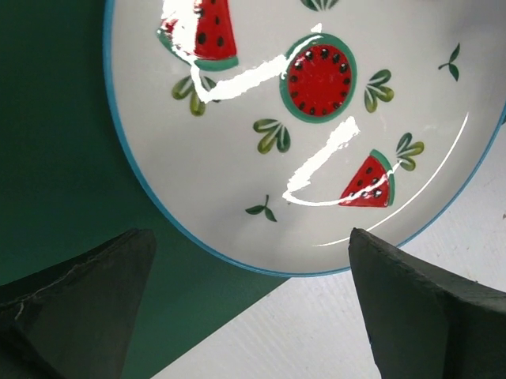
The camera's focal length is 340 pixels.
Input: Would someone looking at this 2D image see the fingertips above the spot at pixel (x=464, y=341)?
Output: Yes.
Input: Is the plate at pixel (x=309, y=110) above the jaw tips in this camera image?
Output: Yes.
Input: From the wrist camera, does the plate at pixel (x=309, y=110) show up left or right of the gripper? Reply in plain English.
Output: I'm going with right.
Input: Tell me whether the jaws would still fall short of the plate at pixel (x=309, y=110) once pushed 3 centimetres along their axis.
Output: yes
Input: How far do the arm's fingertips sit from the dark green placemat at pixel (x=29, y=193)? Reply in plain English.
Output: Roughly 10.3 centimetres.
